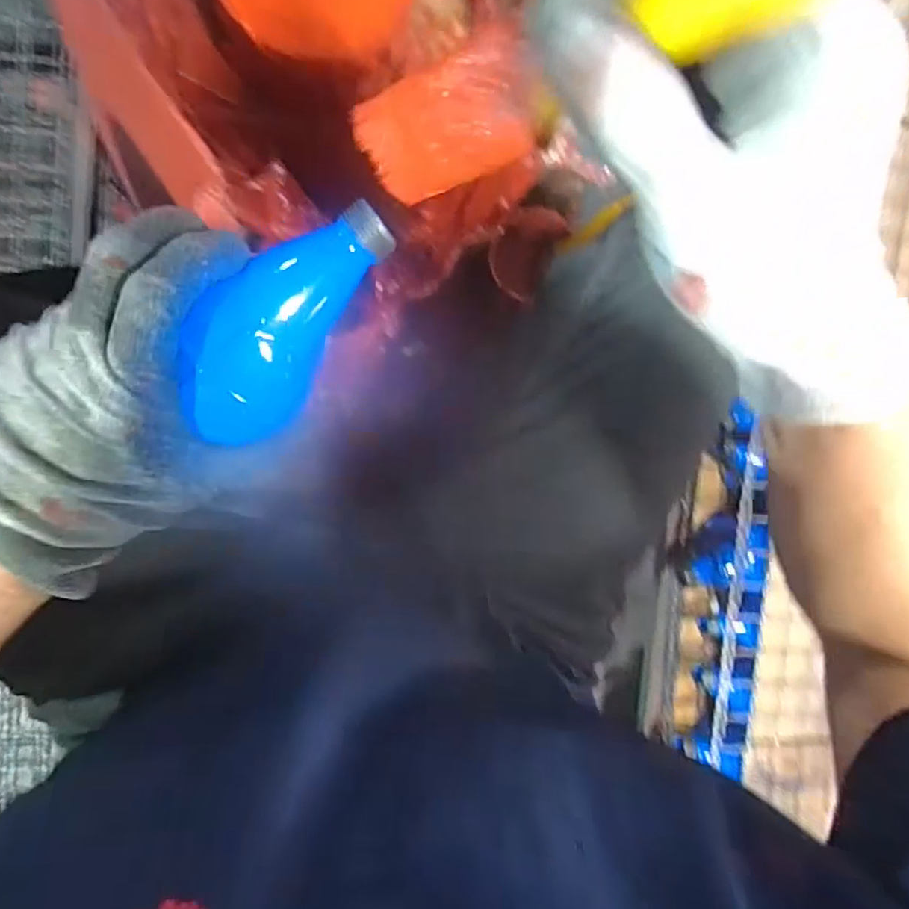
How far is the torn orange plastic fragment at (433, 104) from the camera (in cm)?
18.4
